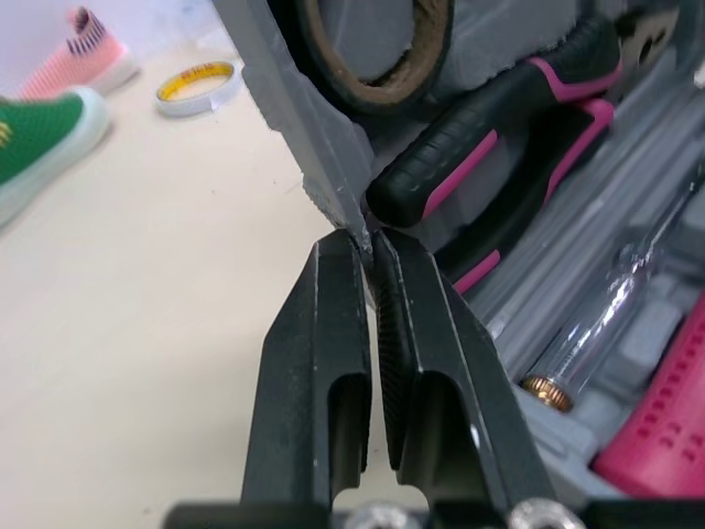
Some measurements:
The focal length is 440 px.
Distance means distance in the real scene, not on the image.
Q: Distance from pixel (519, 177) to pixel (602, 25)? No need to be exact.
A: 0.05 meters.
Q: Distance from pixel (642, 222) to pixel (585, 231)? No need to be exact.
A: 0.02 meters.
Q: Distance from pixel (596, 273) to pixel (389, 155)? No need to be exact.
A: 0.08 meters.
Q: Please tell me the depth of pixel (596, 273) as seen from the camera. No need to be exact.
A: 0.14 meters.
Q: Camera-to-pixel (585, 231) range? No need to be exact.
A: 0.14 meters.
